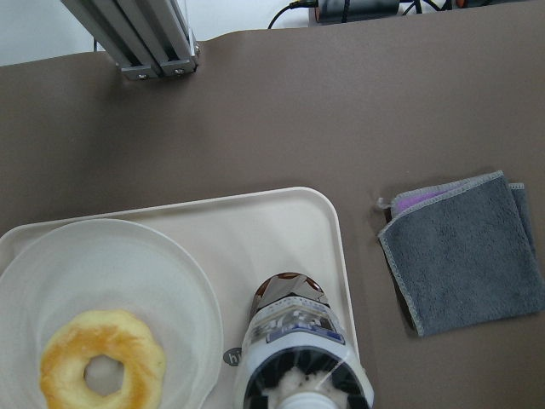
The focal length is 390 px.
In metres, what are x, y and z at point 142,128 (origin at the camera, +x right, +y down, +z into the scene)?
(-0.121, -0.069, 0.364)

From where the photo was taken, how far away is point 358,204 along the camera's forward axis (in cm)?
36.0

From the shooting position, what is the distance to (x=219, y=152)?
363 mm

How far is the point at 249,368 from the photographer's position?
0.657 feet

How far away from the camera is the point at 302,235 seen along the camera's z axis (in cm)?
35.7

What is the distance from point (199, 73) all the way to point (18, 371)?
1.006 ft

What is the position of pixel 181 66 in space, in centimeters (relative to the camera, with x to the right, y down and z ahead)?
(-8.1, -12.2, 34.9)

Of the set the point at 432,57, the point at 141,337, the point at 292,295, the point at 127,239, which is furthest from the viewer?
the point at 432,57

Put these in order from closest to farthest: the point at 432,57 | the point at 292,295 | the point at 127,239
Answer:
the point at 292,295 → the point at 127,239 → the point at 432,57

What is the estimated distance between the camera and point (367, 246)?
358 millimetres

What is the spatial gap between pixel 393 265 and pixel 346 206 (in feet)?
0.221

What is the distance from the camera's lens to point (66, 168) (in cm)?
36.1

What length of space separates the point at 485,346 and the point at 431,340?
4.9 cm

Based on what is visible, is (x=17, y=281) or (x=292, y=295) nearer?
(x=292, y=295)

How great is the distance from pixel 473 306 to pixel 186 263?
254 mm

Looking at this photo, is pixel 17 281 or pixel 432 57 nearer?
pixel 17 281

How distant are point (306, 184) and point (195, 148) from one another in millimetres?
108

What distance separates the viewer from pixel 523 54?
371mm

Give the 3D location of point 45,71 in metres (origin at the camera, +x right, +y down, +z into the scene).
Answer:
(-0.213, -0.124, 0.367)

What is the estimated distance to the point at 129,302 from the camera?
0.349 meters

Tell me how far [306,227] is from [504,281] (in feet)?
0.592

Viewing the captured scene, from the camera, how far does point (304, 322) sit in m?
0.217

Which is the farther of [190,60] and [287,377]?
[190,60]
